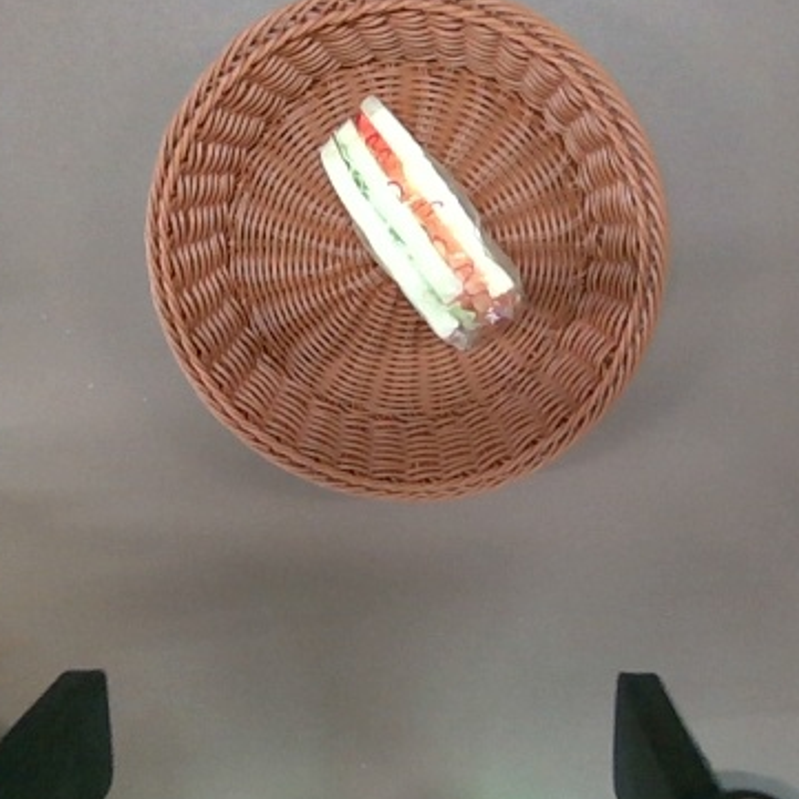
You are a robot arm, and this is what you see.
Is more or less of the basket near <251, 310> found on the photo's left half than on its right half? -> more
Is a small rightward camera yaw a good way to centre the basket near <251, 310>? -> no
